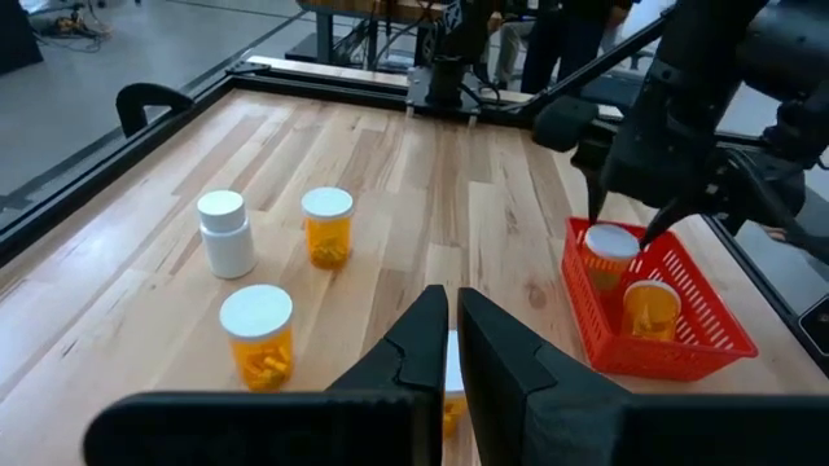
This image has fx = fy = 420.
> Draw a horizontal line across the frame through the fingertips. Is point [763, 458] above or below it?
below
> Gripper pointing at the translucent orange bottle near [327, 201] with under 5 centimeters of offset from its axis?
no
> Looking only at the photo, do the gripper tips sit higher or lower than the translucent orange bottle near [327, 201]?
lower
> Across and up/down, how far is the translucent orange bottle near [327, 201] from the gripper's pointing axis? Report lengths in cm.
9 centimeters to the left, 4 centimeters down
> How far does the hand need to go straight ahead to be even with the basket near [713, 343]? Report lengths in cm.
around 19 centimeters
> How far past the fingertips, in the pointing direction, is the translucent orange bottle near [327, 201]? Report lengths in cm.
around 27 centimeters
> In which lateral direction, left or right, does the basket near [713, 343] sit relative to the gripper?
right
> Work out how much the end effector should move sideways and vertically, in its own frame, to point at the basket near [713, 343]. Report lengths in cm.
23 centimeters to the right, 14 centimeters down
